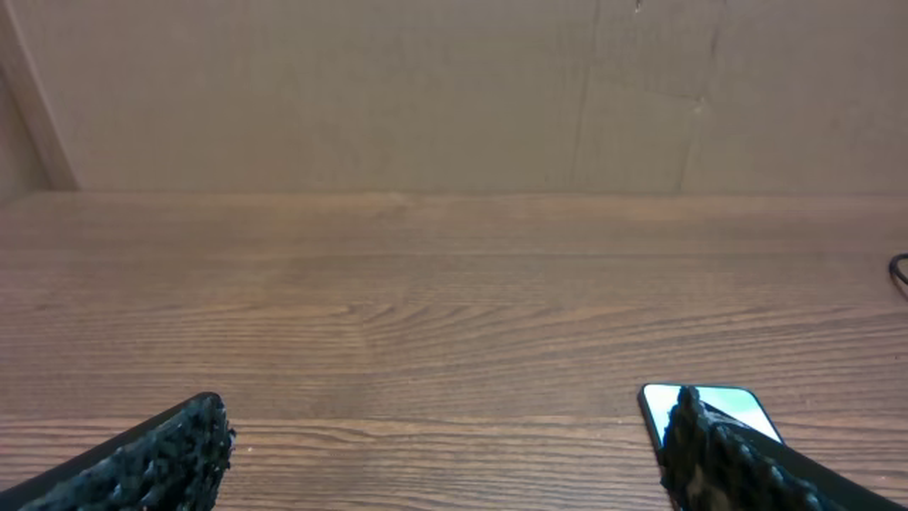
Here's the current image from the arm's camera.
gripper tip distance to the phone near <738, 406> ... 28 centimetres
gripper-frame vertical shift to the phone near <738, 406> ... 14 centimetres down
